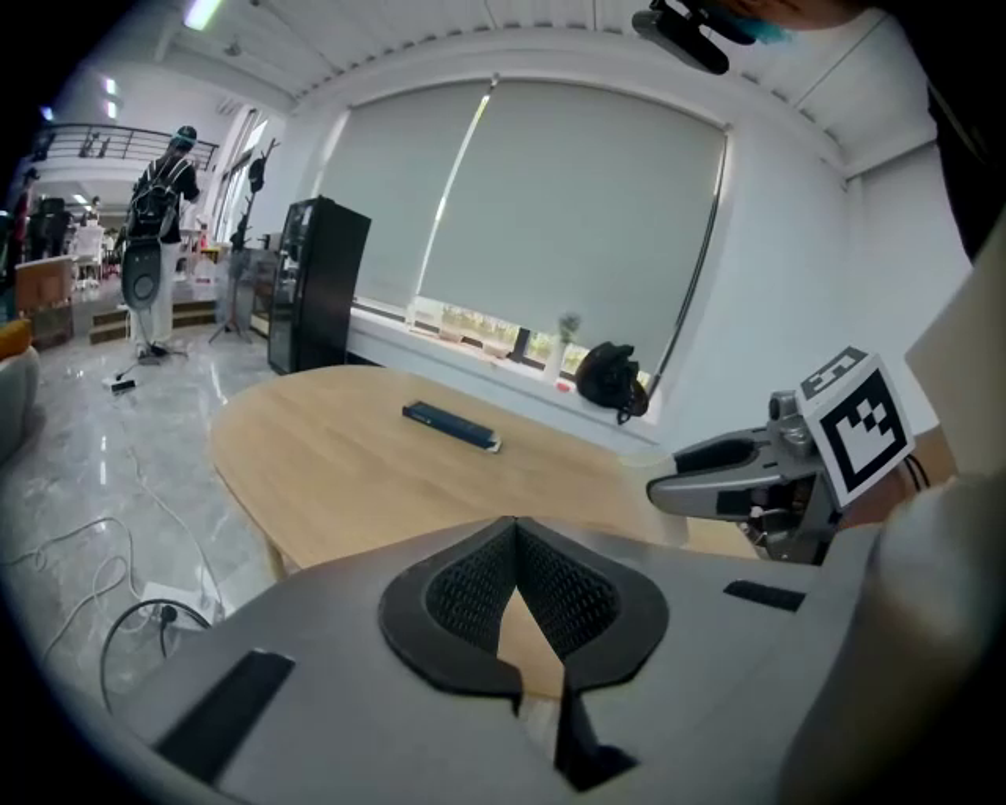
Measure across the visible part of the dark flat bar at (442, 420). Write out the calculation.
Real span: about 18.2 cm
Edges: (405, 405), (500, 444)
Span in the image = sqrt((500 - 405)^2 + (444 - 405)^2) = 103 px
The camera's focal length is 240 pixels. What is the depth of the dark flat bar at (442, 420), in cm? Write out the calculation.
Depth = focal length * real span / span in the image = 240 * 18.2 / 103 = 42.4 cm
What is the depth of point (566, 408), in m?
1.293
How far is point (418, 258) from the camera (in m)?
1.496
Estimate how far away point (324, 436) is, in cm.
28.3
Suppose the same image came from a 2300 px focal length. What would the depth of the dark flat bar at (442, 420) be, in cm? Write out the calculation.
Depth = focal length * real span / span in the image = 2300 * 18.2 / 103 = 406.4 cm
